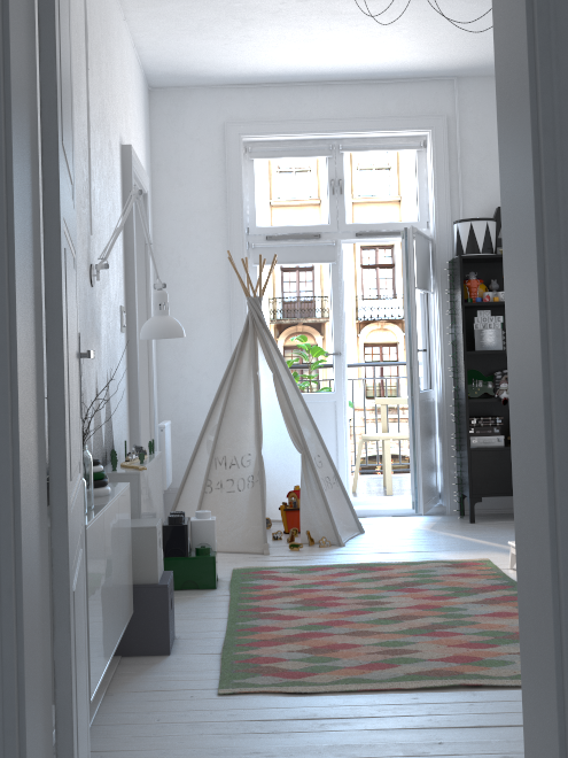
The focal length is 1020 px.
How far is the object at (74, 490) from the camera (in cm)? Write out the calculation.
Edge pixels: (46, 497), (90, 497)
True size ≈ 12.1 cm
Apparent size = 90 - 46 = 44 px
Distance from the camera = focal length · true size / apparent size = 1020 · 12.1 / 44 = 280.5 cm
